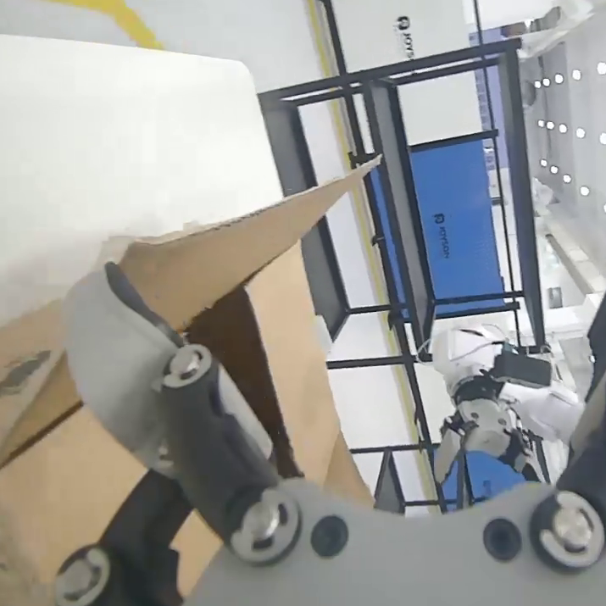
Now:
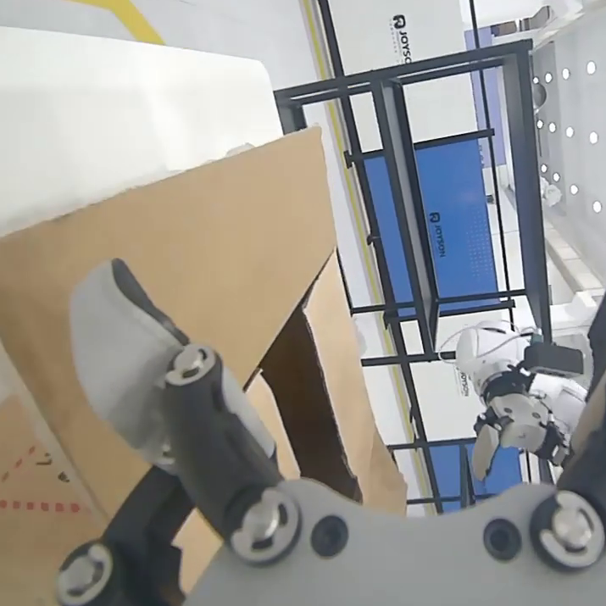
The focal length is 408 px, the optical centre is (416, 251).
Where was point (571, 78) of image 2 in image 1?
[582, 79]
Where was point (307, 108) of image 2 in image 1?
[304, 109]
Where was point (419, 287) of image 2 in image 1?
[412, 289]
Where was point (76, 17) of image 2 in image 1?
[76, 21]
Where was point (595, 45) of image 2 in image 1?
[605, 45]
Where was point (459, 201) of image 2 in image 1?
[465, 202]
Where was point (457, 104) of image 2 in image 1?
[462, 105]
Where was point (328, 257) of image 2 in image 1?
[280, 253]
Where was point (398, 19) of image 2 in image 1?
[402, 20]
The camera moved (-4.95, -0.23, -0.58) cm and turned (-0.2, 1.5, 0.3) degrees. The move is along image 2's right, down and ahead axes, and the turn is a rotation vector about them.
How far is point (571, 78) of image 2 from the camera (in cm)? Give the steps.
In image 1: (582, 79)
Lens distortion: small
With the camera's turn undone = (582, 79) rotated by (0.2, -1.5, -0.3) degrees = (569, 78)
Disparity in x = 569 - 571 = -2 px, too small to triangulate
Depth by eye ~ 679.7 cm
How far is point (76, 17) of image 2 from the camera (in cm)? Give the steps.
In image 1: (76, 21)
Lens distortion: too large to triangulate
Depth by eye ~ 100.6 cm
